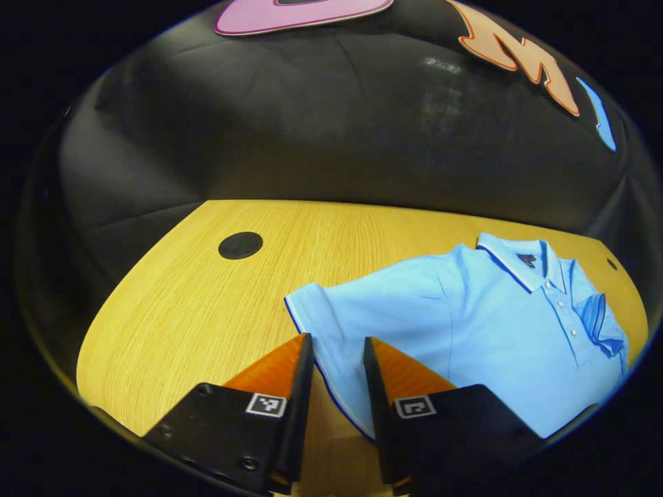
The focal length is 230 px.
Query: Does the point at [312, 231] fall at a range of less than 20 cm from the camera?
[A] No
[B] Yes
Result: A
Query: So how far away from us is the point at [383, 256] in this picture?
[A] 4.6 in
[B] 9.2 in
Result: B
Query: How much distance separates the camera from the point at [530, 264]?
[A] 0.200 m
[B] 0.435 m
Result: A
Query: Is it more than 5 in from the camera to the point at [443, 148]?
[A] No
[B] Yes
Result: B
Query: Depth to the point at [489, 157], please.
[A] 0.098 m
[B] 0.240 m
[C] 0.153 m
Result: B
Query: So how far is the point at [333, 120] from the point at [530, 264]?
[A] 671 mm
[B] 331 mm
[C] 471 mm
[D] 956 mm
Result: B
